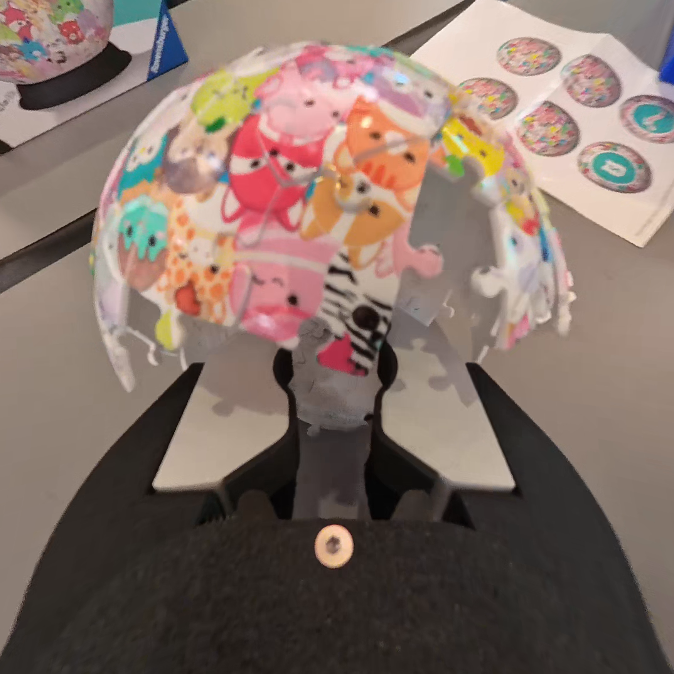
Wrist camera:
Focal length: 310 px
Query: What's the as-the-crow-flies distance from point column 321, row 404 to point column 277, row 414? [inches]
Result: 2.2in
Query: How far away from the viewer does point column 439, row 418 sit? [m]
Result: 0.076m
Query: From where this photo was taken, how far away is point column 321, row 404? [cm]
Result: 13.2cm
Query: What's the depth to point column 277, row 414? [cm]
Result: 7.7cm
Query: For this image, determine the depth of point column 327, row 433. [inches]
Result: 6.3in
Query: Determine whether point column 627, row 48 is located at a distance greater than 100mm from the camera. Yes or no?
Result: Yes
